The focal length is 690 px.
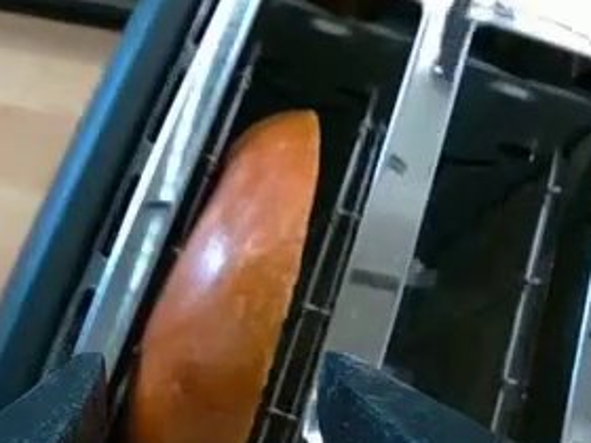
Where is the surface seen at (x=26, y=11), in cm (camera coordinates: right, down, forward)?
(-14.6, -11.5, 36.1)

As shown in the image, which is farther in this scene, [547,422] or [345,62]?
[345,62]

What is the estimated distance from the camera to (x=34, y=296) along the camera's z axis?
126 millimetres

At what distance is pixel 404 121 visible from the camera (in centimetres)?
15.3

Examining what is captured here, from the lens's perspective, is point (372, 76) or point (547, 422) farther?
point (372, 76)

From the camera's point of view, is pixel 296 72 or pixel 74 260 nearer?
pixel 74 260

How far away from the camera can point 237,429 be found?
0.12 meters

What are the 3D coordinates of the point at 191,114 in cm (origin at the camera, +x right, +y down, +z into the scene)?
(-2.3, -2.3, 14.6)

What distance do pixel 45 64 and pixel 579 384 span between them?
30.4 centimetres

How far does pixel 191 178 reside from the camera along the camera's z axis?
0.14m

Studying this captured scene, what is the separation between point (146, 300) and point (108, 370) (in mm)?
16

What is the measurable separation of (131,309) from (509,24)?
0.11 meters

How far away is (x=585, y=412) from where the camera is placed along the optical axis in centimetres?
14.0

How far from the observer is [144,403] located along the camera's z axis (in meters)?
0.12

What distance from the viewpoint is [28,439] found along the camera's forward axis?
0.07 m

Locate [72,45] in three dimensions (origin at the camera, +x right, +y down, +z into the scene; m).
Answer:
(-0.120, -0.095, 0.359)

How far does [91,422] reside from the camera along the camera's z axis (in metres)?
0.09

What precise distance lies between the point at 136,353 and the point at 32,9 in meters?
0.30

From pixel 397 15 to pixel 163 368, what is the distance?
0.10 metres

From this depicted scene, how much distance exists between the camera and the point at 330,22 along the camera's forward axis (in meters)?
0.17

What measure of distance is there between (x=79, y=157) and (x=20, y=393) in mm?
51
